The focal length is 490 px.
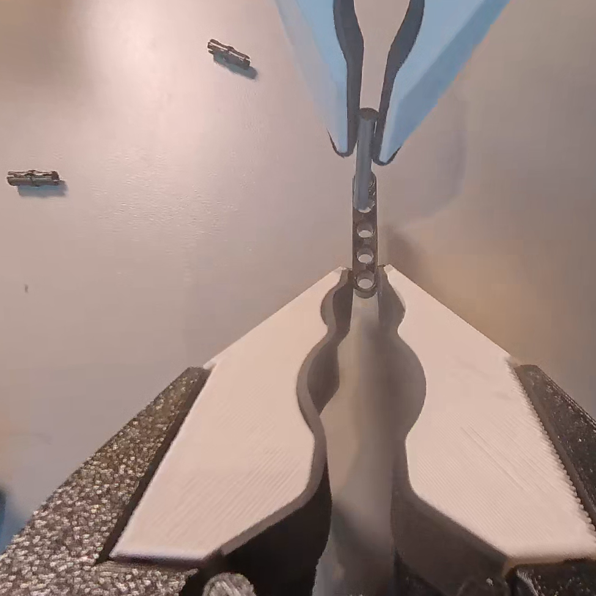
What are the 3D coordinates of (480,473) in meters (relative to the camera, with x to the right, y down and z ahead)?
(0.028, 0.027, 0.070)

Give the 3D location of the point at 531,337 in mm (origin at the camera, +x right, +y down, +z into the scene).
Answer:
(77, 13, 149)

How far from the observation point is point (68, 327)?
177 mm

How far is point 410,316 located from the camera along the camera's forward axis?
10.8 centimetres

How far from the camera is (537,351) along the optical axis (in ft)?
0.48

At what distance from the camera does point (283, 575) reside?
0.233 feet

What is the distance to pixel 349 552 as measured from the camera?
14.1cm

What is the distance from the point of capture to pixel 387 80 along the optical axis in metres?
0.12

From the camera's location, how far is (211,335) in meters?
0.17

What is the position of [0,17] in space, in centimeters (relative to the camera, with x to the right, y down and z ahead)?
(-11.3, -10.9, 22.0)

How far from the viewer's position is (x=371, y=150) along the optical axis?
5.34 inches

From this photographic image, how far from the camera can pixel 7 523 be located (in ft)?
0.53
